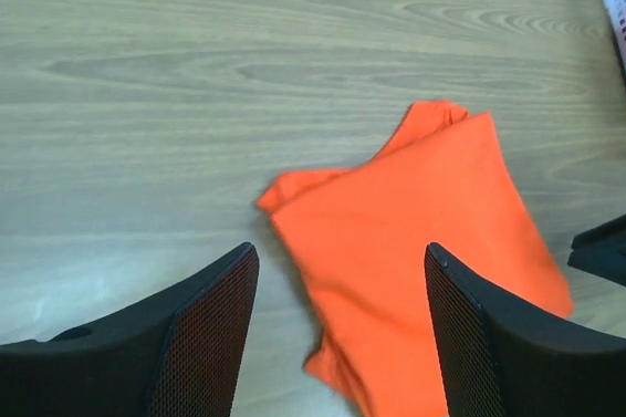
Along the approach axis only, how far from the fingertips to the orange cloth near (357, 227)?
9.4 cm or so.
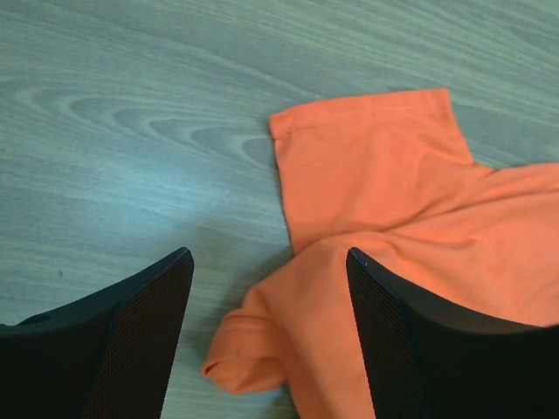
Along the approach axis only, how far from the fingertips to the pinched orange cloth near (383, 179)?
10.7 cm or so.
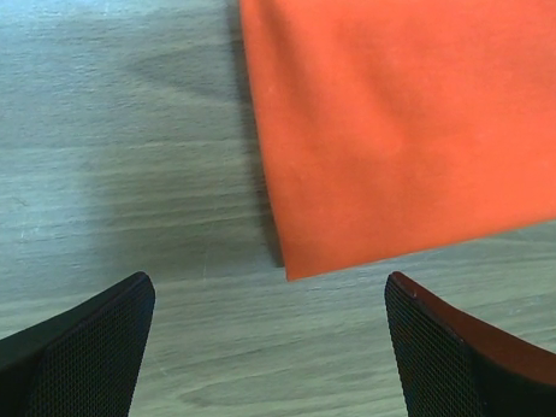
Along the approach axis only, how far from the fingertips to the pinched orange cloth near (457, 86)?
6.4 cm or so.
